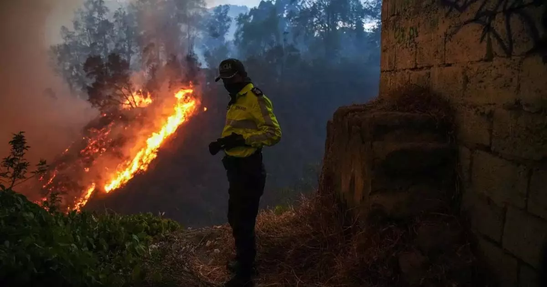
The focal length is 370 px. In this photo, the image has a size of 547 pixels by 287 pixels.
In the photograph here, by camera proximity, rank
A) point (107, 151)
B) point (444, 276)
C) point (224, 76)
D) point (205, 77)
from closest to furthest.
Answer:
1. point (444, 276)
2. point (224, 76)
3. point (107, 151)
4. point (205, 77)

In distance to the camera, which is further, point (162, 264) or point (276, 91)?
point (276, 91)

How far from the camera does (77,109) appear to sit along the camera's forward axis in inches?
1587

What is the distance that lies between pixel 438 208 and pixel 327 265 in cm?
106

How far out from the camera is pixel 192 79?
3312 cm

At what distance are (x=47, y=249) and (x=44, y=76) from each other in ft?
144

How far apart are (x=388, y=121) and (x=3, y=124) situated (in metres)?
38.2

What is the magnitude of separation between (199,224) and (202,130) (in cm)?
1119

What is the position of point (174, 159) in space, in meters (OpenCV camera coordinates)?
(-8.26, 1.32, 31.33)

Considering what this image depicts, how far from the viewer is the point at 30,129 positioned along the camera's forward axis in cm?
3450

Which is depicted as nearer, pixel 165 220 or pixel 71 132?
pixel 165 220

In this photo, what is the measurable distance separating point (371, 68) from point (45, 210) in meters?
41.1

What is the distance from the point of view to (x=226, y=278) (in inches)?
138

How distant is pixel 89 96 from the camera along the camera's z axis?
100 feet

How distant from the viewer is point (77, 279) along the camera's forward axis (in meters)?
2.78

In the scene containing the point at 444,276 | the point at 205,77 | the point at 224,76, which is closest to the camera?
the point at 444,276

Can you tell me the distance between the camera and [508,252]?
227 cm

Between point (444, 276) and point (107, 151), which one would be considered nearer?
point (444, 276)

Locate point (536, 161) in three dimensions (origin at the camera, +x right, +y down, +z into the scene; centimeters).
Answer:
(144, 10, 204)

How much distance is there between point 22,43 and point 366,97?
1289 inches

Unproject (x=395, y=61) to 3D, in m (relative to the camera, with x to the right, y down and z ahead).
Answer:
(1.23, -0.83, 3.78)

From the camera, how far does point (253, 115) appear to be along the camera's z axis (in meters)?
3.22

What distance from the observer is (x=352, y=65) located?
4059 centimetres
